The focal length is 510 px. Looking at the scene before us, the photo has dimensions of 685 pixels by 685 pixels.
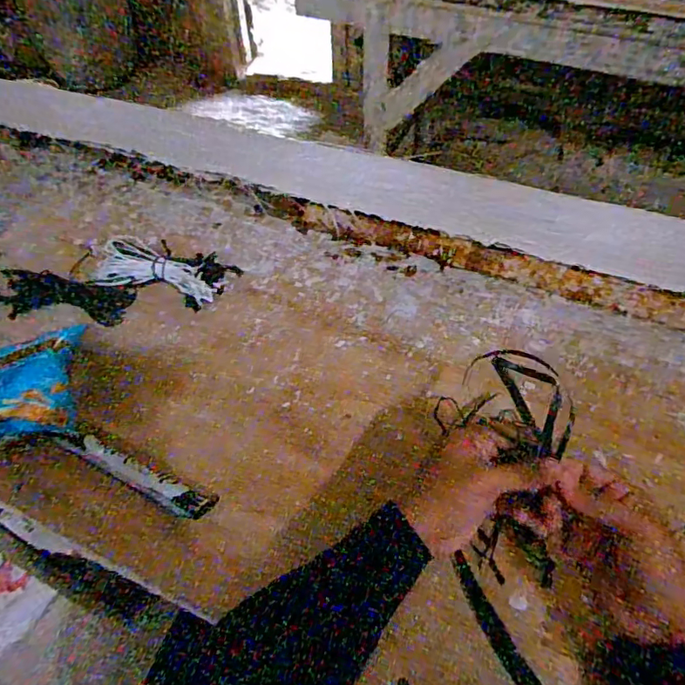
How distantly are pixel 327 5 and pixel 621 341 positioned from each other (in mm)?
1340

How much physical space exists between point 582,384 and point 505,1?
120.2 centimetres

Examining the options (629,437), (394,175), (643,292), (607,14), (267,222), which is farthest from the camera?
(607,14)

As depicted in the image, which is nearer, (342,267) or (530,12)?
(342,267)

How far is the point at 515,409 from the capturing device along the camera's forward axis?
480 millimetres

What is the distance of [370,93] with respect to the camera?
1.545 metres

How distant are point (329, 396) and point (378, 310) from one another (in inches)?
5.17

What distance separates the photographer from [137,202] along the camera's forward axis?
2.384 ft

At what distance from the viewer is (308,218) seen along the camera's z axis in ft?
2.174

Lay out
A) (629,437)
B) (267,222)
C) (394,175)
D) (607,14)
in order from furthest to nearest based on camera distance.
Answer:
(607,14), (267,222), (394,175), (629,437)

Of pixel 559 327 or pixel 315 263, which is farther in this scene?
pixel 315 263

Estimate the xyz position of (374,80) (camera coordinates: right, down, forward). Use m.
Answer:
(0.094, -0.775, 1.520)

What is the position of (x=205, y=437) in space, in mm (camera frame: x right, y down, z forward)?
(-127, 88, 475)

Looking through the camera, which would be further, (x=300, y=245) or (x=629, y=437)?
(x=300, y=245)

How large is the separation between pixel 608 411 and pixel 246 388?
356 millimetres

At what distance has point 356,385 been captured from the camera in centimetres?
52.5

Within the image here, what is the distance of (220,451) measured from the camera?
0.466 m

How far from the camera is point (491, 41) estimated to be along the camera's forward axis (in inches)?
52.24

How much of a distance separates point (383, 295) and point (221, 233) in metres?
0.242

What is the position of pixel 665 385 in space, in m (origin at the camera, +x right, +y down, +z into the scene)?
(0.328, 0.044, 0.523)

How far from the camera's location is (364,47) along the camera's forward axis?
1470 mm

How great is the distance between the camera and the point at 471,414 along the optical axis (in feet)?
1.596

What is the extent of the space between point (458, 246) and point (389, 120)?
1.105 meters
